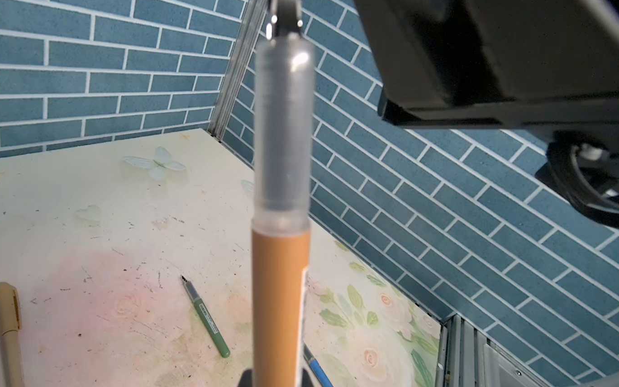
How far into the scene is the capped tan pen located at (9,341), counting from the camera? Answer: That's 0.256 meters.
What's the depth to the point at (110,149)? Answer: That's 0.541 meters.
What's the camera depth reading for the point at (93,210)? Answer: Close to 0.424 meters.
Depth-wise, how much farther is the point at (545,322) than the point at (280,371)? Answer: Depth difference is 0.583 meters.
For this image, determine the depth of the point at (197,262). Answer: I'd estimate 0.454 meters.
Kindly provide the distance between the point at (110,149) and the capped tan pen located at (9,341). Answer: They're about 0.367 meters apart.
Estimate, in the real 3D scene, the distance from the point at (197,262) to the point at (110,145). Answer: Straight line: 0.298 meters.
From the point at (93,210), how far is the point at (280,371)? Answer: Straight line: 0.482 meters.
